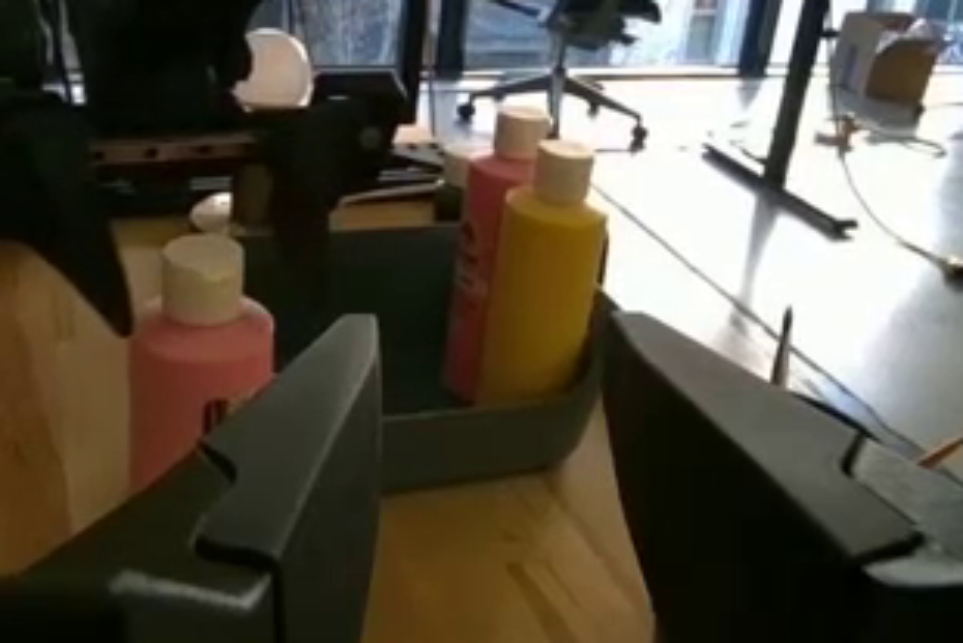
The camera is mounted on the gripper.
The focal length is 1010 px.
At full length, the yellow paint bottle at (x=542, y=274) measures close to 13cm.
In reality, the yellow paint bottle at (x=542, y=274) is 5cm wide.
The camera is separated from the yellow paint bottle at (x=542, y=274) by 47cm.
